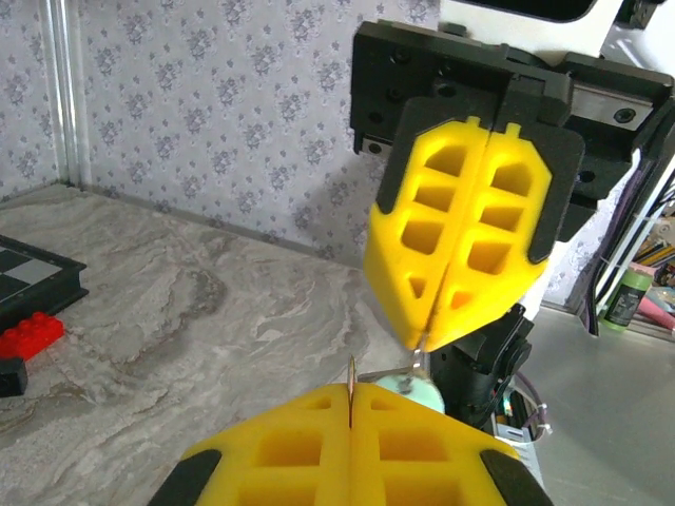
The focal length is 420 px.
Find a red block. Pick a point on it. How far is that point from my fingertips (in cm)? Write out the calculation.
Where the fingertips would meet: pixel (348, 409), depth: about 9.3 cm
Red block: pixel (36, 332), depth: about 42.8 cm
Ahead = object depth - fingertip depth = 42.8 - 9.3 = 33.5 cm
Right of the fingertips: about -32.1 cm
Down from the fingertips: about 4.7 cm
Total distance = sqrt(ahead^2 + right^2 + down^2) = sqrt(33.5^2 + (-32.1)^2 + 4.7^2) = 46.6 cm
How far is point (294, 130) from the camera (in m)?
0.732
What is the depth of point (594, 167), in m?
0.145
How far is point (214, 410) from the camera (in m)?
0.417
